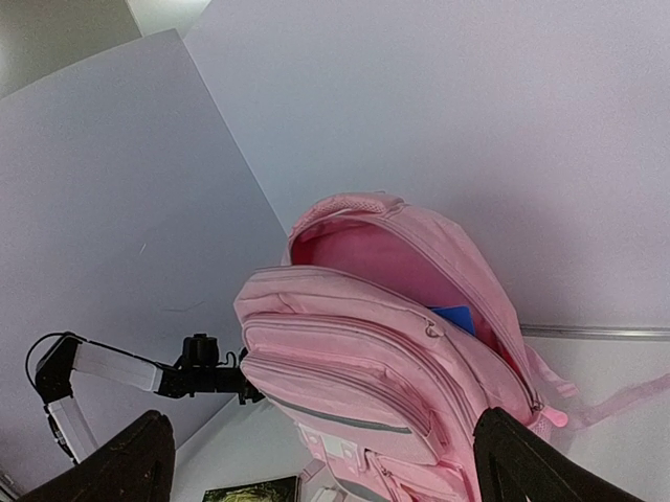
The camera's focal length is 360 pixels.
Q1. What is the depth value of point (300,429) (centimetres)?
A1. The depth is 44.8 cm.

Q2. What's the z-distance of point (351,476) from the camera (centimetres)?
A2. Around 44.0 cm.

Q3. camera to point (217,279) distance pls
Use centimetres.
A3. Roughly 91.9 cm.

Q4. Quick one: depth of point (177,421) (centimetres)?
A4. It's 80.8 cm away.

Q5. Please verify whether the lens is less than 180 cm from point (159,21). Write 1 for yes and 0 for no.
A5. 1

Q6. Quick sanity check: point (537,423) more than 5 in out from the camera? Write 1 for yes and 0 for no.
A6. 1

